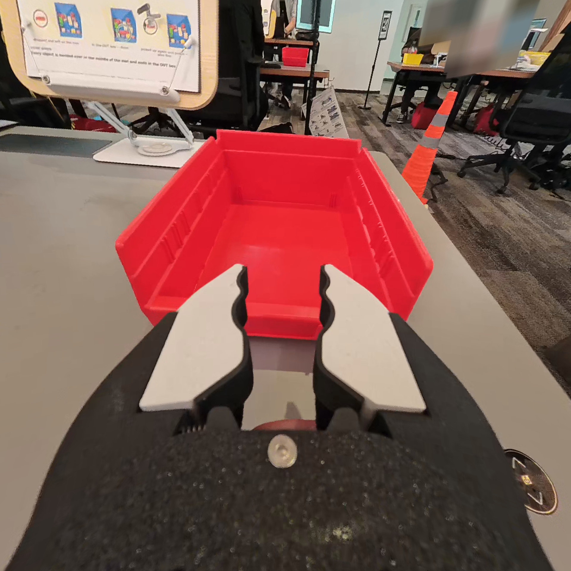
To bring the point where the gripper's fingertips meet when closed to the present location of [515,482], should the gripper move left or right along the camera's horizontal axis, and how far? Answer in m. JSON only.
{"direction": "right", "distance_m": 0.048}

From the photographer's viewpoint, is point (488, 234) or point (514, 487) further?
point (488, 234)

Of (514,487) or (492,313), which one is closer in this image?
(514,487)

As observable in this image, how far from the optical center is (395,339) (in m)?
0.08

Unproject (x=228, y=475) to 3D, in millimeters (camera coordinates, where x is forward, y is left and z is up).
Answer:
(46, 11, -36)

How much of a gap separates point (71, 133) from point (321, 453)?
895 millimetres

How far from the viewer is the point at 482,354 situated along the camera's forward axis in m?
0.23

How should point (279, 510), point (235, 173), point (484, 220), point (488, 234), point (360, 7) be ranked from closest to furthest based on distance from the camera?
point (279, 510)
point (235, 173)
point (488, 234)
point (484, 220)
point (360, 7)

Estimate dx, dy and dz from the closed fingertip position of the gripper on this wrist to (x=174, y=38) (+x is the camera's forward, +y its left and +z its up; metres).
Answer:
(0.240, 0.177, 0.385)

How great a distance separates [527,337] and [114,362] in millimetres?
1512

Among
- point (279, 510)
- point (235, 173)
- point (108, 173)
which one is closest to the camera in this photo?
point (279, 510)

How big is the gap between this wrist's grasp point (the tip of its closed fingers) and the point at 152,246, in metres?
0.12

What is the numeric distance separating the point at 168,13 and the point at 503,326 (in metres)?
0.64

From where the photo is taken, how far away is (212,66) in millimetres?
394

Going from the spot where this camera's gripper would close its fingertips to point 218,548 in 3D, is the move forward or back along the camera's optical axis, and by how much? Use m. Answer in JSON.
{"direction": "back", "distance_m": 0.105}

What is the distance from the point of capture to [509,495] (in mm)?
47

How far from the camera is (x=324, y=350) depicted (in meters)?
0.08

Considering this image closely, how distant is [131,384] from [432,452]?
76 mm

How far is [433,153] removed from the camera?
1.58m

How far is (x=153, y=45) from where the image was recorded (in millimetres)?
385

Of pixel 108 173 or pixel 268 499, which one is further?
pixel 108 173

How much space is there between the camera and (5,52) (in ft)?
3.71

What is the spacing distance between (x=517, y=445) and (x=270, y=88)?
5.70 m

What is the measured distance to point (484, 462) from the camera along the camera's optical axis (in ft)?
0.17

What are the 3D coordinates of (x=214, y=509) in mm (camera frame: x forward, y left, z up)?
(42, 12, -39)

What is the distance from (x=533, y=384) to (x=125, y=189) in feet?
1.99

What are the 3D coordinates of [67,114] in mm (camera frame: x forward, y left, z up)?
(1413, 1285, 1009)
